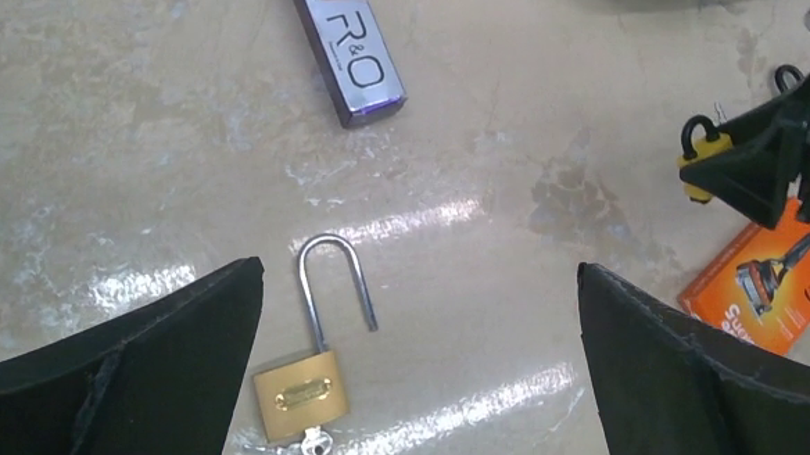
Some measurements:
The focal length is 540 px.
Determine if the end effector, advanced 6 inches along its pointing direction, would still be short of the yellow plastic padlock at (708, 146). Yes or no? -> yes
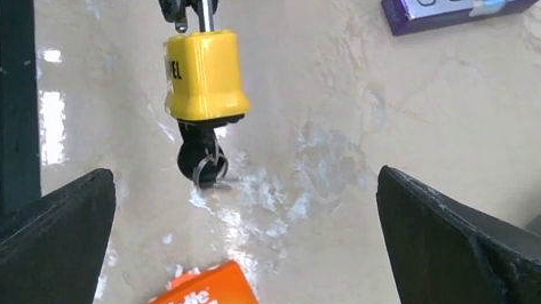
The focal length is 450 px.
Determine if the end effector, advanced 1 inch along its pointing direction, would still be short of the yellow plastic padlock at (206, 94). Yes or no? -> yes
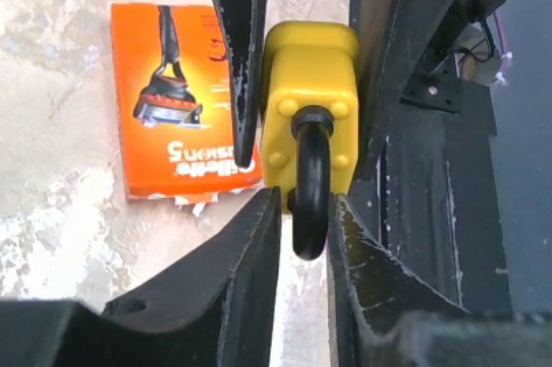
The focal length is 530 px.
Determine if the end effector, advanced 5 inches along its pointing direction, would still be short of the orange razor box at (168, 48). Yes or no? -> yes
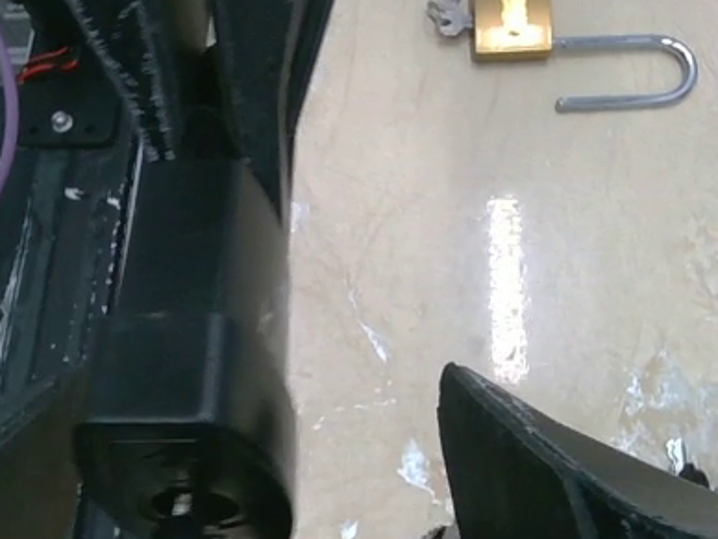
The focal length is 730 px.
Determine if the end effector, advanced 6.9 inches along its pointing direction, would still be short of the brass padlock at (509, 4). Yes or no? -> yes
